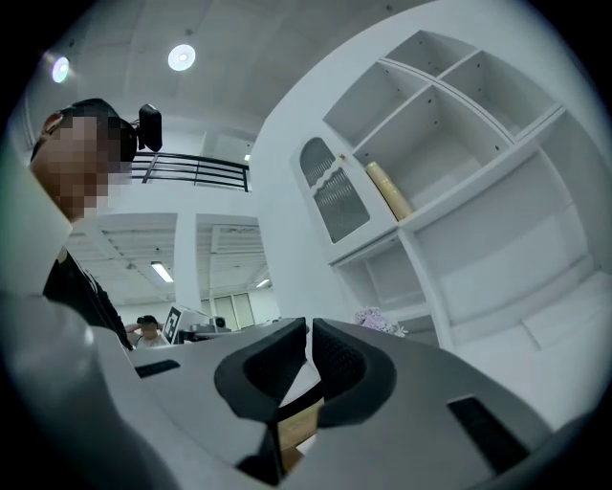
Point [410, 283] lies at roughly 21.9 inches from the camera.
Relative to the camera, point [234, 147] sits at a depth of 119.7 inches.
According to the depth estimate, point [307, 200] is 26.7 inches from the camera.
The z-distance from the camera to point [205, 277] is 139.2 inches.
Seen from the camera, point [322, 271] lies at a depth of 40.5 inches.
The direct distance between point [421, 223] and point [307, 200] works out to 19.3 inches.
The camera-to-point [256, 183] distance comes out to 81.7 inches.
